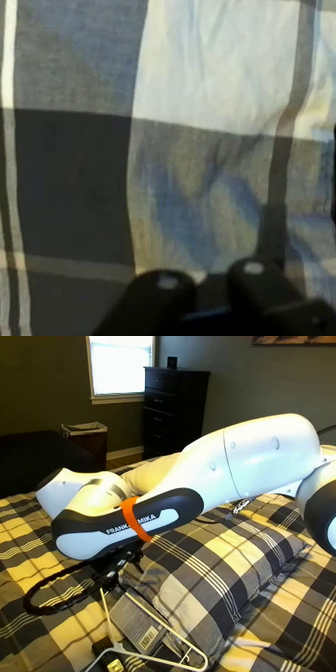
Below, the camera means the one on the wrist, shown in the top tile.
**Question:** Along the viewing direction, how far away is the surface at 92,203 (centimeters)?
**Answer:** 26.0 centimeters.

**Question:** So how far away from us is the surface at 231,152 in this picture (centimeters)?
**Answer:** 26.2 centimeters.

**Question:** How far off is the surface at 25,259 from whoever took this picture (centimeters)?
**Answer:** 28.1 centimeters.

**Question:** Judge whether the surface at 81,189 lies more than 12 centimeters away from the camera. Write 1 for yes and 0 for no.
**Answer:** 1

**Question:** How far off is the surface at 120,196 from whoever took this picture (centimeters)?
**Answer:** 25.4 centimeters.

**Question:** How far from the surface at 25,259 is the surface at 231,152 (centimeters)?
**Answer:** 11.4 centimeters.

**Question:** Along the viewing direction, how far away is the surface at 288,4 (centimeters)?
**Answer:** 26.6 centimeters.

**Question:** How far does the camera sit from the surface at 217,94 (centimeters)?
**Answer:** 25.5 centimeters.

